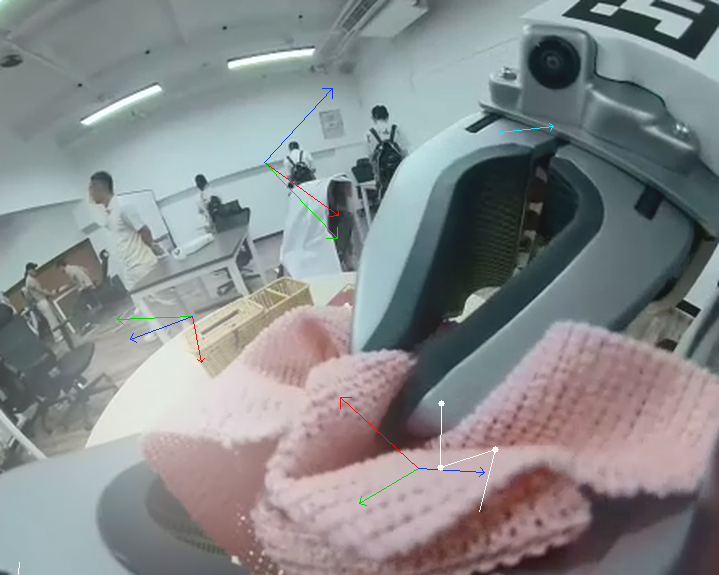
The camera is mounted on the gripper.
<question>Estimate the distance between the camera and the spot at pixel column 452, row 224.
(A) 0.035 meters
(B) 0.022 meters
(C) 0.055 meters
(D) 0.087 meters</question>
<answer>(D) 0.087 meters</answer>
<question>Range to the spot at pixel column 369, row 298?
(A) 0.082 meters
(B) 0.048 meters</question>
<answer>(A) 0.082 meters</answer>
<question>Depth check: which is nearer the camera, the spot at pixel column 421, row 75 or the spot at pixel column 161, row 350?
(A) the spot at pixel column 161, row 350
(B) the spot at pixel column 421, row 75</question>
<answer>(A) the spot at pixel column 161, row 350</answer>
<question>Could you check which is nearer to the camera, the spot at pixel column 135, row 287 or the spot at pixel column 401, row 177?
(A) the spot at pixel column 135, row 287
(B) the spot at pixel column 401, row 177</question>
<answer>(B) the spot at pixel column 401, row 177</answer>
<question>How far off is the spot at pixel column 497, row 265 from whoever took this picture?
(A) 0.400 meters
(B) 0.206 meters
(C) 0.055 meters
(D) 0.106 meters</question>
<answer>(D) 0.106 meters</answer>
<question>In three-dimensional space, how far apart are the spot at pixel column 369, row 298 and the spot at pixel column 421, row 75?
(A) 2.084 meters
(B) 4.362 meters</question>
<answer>(B) 4.362 meters</answer>
